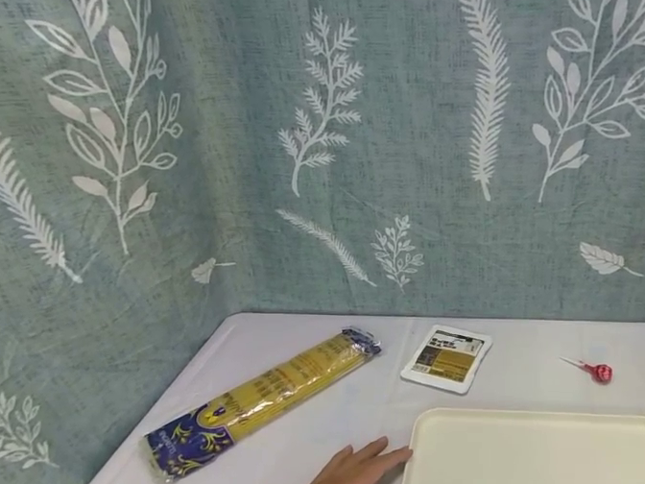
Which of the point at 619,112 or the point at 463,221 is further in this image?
the point at 463,221

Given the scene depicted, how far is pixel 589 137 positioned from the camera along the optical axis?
0.51 meters

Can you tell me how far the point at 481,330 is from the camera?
27.07 inches

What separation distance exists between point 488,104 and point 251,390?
49.3cm

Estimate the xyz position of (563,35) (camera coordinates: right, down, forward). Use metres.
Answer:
(0.252, -0.249, 0.461)

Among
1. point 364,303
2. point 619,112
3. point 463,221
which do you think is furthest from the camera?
point 364,303

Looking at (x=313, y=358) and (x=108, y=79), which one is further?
(x=313, y=358)

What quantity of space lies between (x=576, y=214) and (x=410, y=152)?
0.24 meters

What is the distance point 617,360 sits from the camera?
0.59 meters

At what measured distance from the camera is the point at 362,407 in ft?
2.02

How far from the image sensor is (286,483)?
555 millimetres

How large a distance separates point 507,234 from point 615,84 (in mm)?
249

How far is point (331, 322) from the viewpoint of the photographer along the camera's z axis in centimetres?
79.2

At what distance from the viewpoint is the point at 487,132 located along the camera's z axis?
544 mm

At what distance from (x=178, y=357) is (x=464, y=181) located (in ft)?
1.60

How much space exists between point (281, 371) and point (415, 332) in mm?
199

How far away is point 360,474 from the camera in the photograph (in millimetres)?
492

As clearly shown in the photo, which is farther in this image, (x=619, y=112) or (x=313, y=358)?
(x=313, y=358)

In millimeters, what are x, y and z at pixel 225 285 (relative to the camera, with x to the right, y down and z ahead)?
(-142, 74, 804)

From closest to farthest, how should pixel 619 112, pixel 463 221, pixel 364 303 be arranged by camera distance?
pixel 619 112, pixel 463 221, pixel 364 303

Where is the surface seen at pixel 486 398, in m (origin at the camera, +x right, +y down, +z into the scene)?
(0.204, 0.224, 0.578)

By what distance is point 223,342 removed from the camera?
2.607 ft

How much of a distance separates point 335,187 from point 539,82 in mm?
303
